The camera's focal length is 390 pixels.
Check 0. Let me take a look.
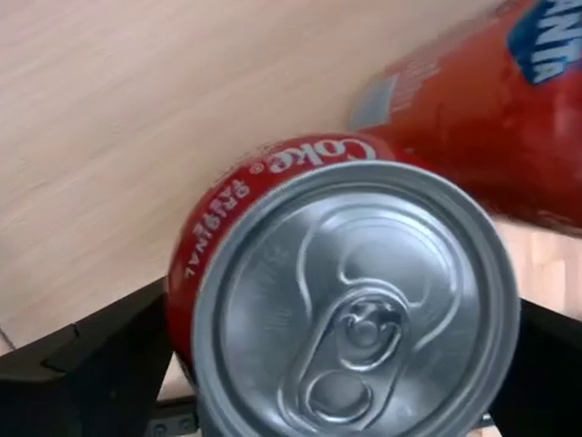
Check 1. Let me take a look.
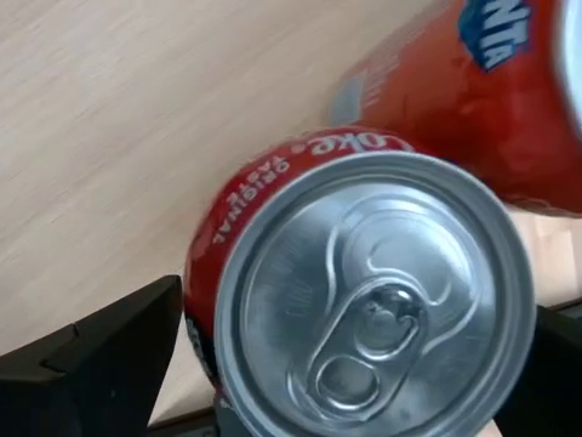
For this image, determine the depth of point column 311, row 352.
About 6.6cm
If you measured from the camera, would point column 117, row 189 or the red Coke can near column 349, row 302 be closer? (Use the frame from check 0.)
The red Coke can near column 349, row 302
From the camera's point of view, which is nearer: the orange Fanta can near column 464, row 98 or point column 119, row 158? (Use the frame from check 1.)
The orange Fanta can near column 464, row 98
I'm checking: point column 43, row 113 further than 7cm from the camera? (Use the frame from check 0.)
Yep
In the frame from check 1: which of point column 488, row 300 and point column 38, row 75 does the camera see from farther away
Point column 38, row 75
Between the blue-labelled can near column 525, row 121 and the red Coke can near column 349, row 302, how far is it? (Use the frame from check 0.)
About 4.9cm
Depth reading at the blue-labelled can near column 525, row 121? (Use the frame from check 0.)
About 7.6cm
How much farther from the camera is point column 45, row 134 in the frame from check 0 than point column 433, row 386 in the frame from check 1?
8.9cm
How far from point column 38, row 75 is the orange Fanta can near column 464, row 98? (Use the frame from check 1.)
About 16.3cm
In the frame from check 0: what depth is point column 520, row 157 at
About 7.9cm
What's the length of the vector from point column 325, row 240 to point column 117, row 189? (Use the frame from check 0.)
About 12.8cm
